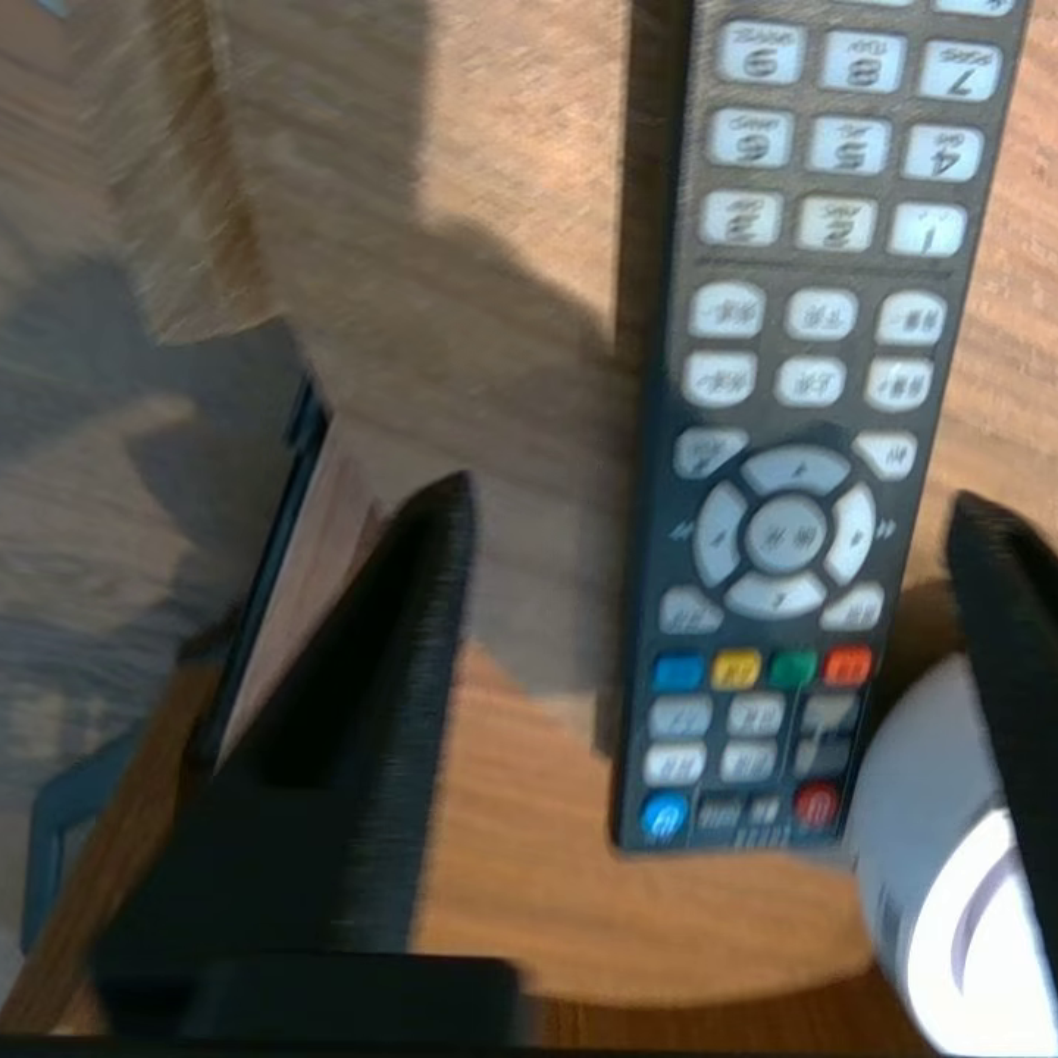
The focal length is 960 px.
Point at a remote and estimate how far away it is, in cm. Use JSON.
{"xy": [848, 90], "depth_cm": 13.1}
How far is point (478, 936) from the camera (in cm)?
33.9
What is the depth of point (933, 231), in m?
0.14
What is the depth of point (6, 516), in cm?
73.1
